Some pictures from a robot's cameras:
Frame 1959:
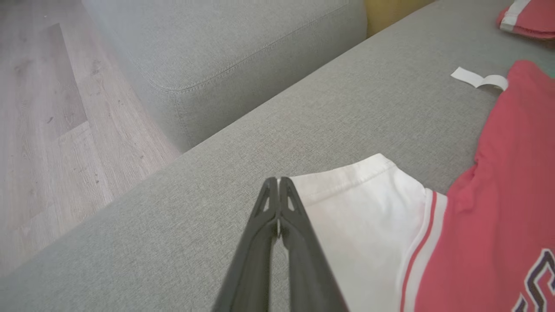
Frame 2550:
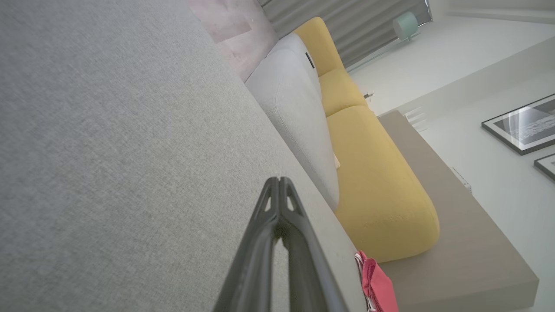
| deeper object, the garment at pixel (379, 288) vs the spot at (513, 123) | The spot at (513, 123). |
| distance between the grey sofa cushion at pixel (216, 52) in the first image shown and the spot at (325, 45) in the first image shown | 24.4cm. |
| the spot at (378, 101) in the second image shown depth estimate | 214.7cm. |
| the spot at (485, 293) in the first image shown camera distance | 13.0cm. |
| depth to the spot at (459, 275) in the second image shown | 74.1cm. |
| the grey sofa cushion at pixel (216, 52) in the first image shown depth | 39.4cm. |
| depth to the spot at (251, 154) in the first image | 23.6cm. |
